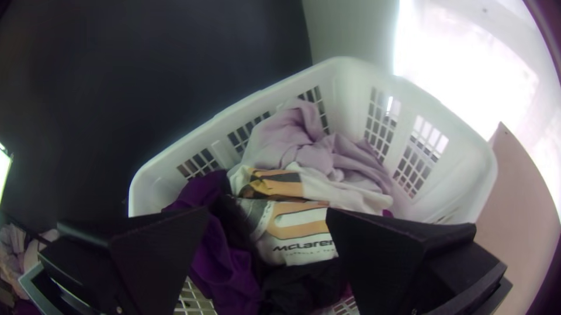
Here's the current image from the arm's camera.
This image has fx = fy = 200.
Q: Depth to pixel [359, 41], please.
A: about 25.4 in
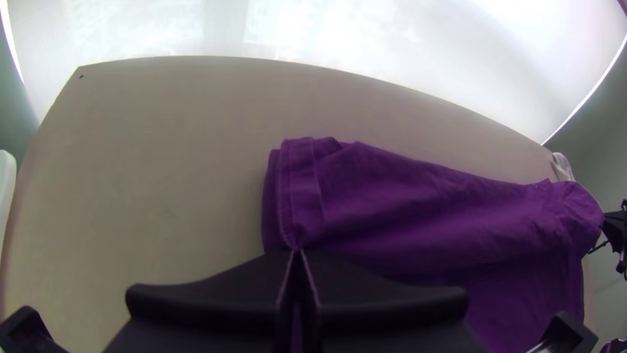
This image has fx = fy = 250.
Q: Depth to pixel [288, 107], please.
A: about 9.1 in
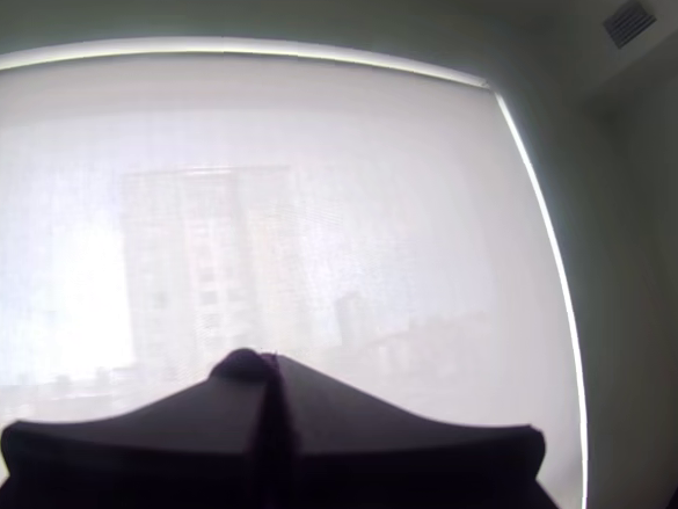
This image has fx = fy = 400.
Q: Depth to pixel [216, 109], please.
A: about 27.1 in
